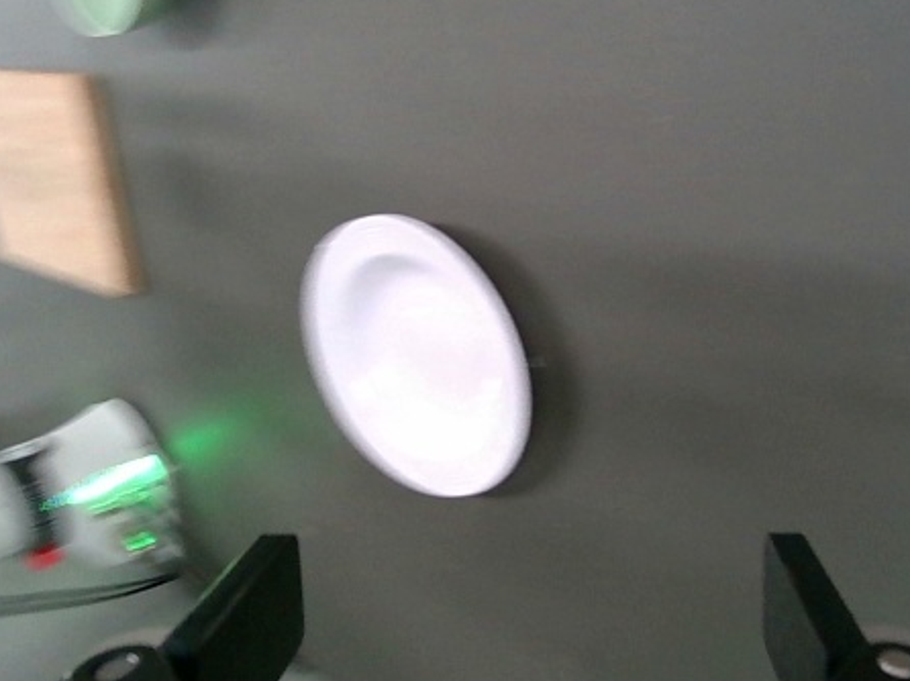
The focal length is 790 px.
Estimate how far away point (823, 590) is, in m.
0.12
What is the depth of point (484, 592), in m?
0.67
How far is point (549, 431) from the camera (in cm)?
56.8
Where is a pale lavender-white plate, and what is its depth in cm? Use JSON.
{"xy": [417, 357], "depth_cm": 61.8}
